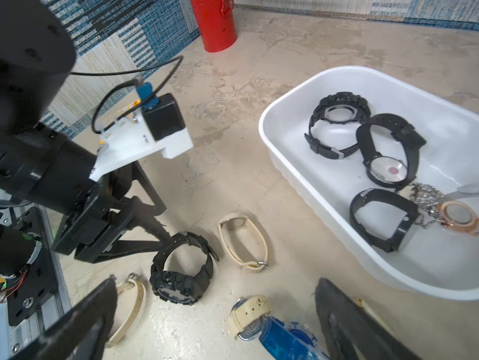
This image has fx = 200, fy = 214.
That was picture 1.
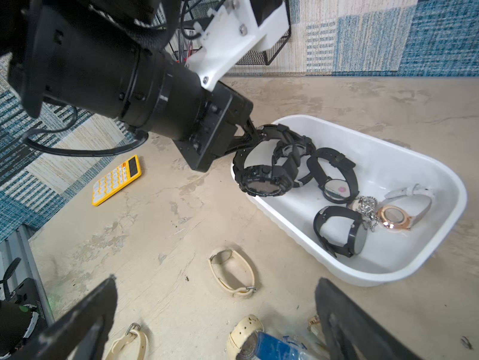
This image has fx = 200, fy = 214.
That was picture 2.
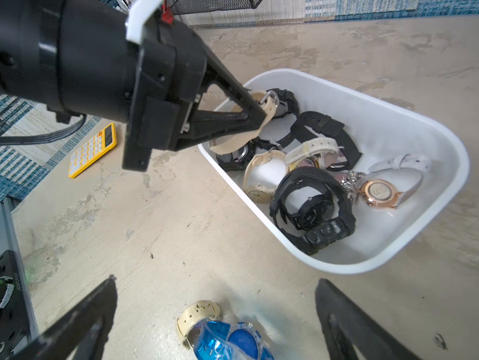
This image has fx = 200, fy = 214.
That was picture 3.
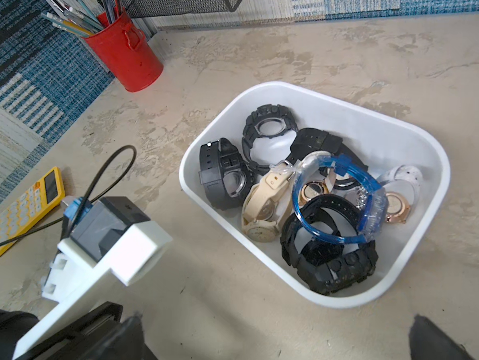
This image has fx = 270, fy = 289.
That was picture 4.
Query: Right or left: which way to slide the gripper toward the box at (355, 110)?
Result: right
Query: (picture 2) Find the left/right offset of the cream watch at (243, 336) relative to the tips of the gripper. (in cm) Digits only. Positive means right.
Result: 2.6
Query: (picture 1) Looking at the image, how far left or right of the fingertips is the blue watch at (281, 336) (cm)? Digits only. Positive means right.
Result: 4.7
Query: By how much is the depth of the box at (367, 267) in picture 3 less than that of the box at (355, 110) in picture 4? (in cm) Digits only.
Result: 12.9
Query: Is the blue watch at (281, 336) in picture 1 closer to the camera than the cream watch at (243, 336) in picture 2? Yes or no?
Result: Yes
